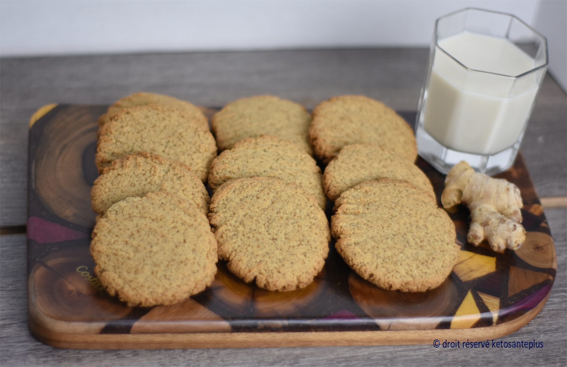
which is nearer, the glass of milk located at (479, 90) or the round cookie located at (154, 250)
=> The round cookie.
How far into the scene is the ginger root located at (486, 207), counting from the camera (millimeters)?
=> 466 mm.
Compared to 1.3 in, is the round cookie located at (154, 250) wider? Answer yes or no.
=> Yes.
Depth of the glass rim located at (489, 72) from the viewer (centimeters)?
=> 48.0 cm.
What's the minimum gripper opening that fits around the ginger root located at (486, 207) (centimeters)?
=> 4.1 cm.
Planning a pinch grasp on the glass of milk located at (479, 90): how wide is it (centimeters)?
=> 7.1 cm.
